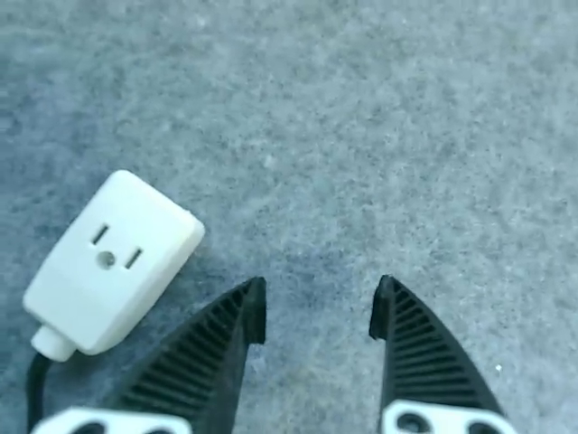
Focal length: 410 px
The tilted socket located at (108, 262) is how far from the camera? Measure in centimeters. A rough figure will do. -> 12
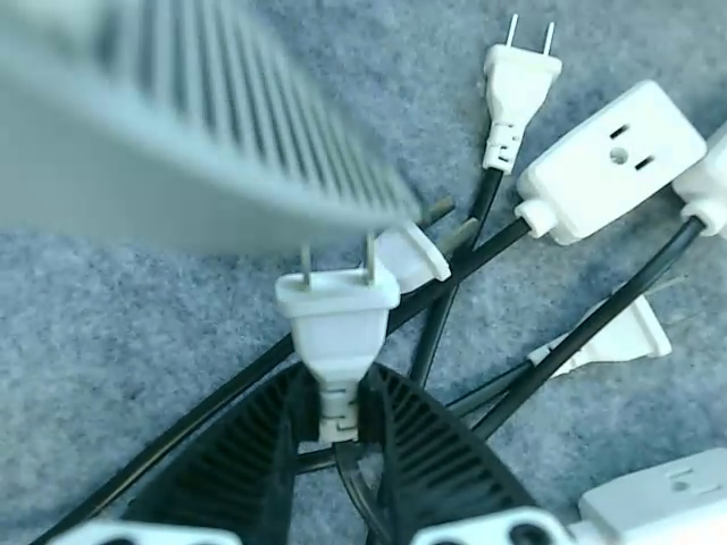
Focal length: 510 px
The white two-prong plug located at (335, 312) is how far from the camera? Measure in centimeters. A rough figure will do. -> 10
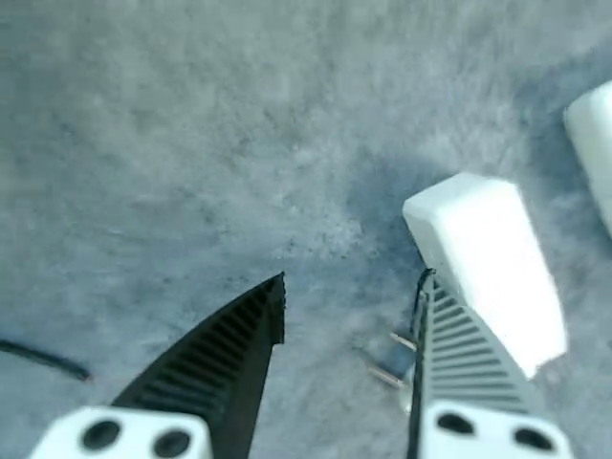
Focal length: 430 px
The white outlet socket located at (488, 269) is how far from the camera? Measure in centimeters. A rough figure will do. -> 11
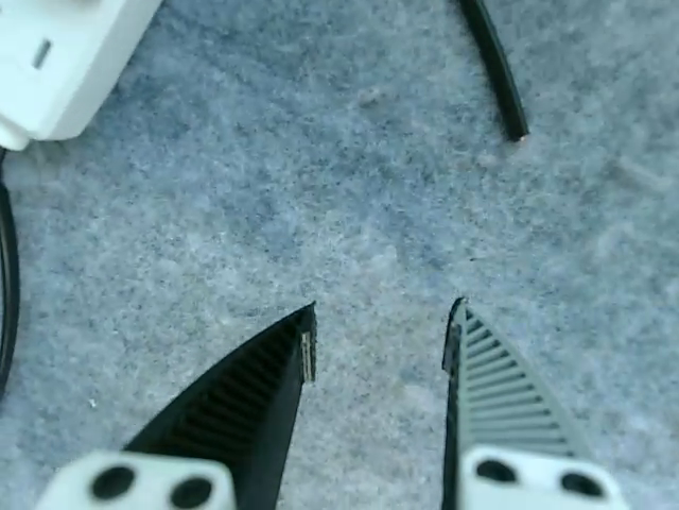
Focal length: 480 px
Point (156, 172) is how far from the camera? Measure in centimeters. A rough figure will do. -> 14
